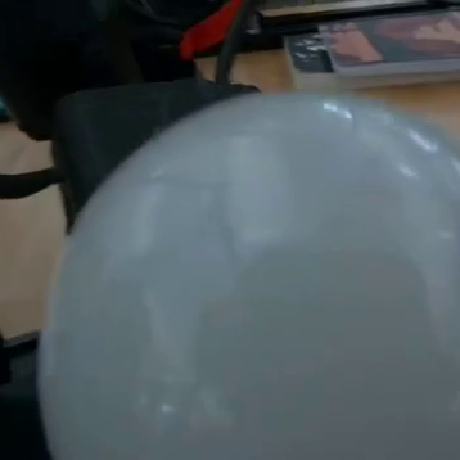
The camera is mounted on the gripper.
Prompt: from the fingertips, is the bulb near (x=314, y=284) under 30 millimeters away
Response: No

